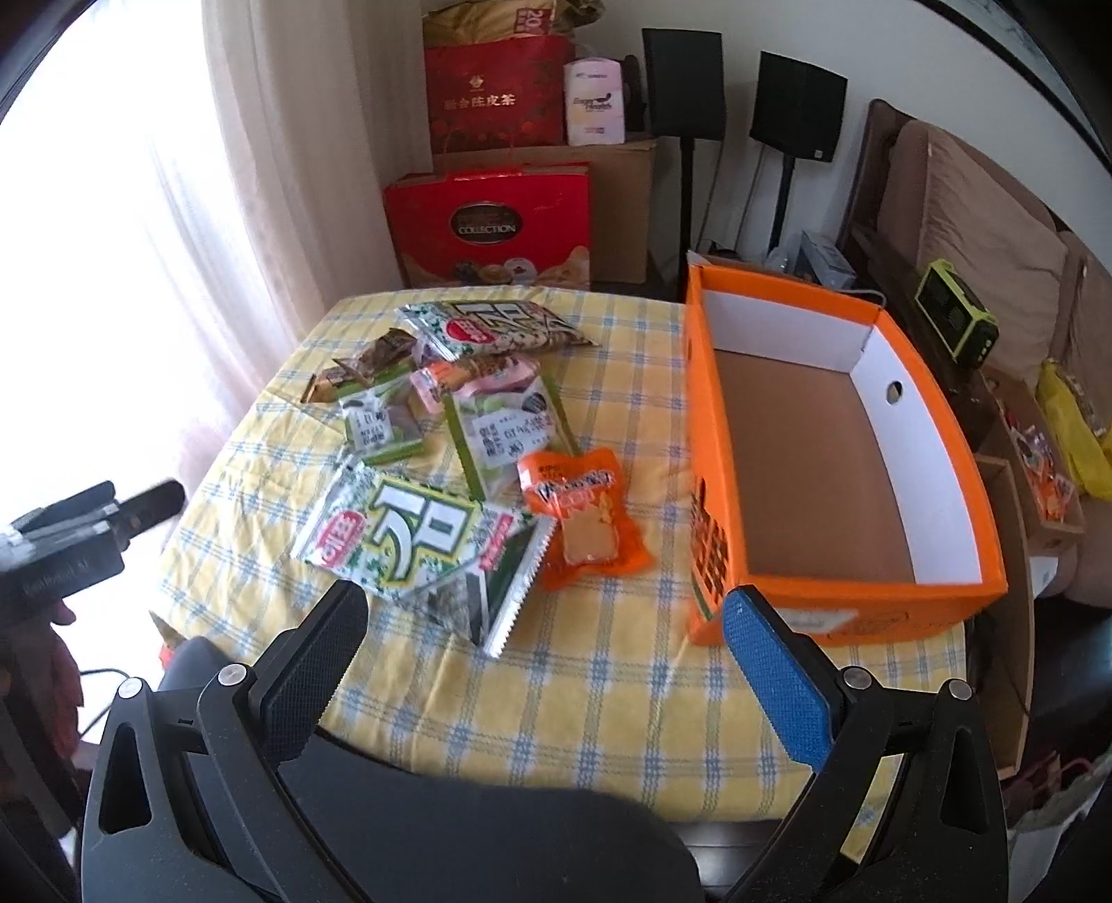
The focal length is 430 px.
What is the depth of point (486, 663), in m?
0.193
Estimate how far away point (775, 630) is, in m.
0.079
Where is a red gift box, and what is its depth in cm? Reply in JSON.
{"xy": [480, 98], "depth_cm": 49.3}
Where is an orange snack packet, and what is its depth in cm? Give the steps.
Pixel: (581, 490)
Opposite edges: (572, 456), (597, 573)
Span in the image = sqrt((597 - 572)**2 + (573 - 456)**2) = 120 px
Real span ~ 6.9 cm
Distance = focal length * real span / span in the image = 430 * 6.9 / 120 = 24.7 cm
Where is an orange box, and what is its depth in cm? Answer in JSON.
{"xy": [839, 490], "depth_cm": 23.9}
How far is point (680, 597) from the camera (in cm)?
20.8
